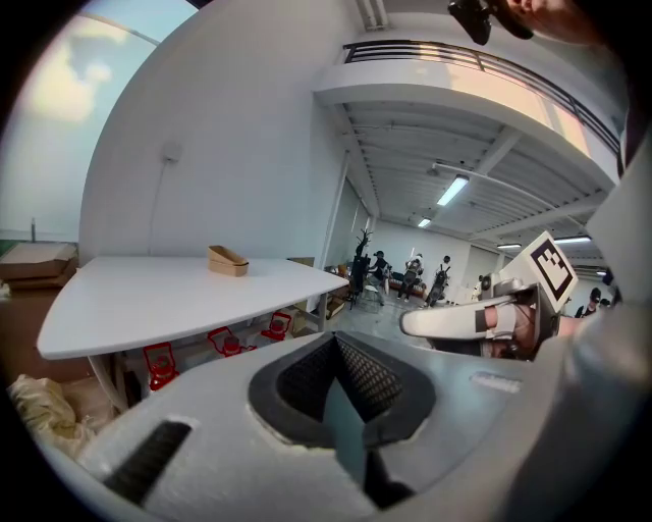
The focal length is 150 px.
1. Which is farther out, the spot at (306, 155) or the spot at (351, 194)?
The spot at (351, 194).
2. I want to know how far the spot at (349, 306) is from the camera.
3.21 m.
3. Less than 2 m from the camera: is that where the spot at (268, 155) is? Yes or no?
Yes.
4. The spot at (297, 122): less than 0.6 m from camera? Yes or no?
No.
5. Please give distance of the spot at (257, 251) from the spot at (305, 153).
1.01 m.
6. 2.3 m: is the spot at (305, 153) farther than that from the camera? Yes or no?
No.
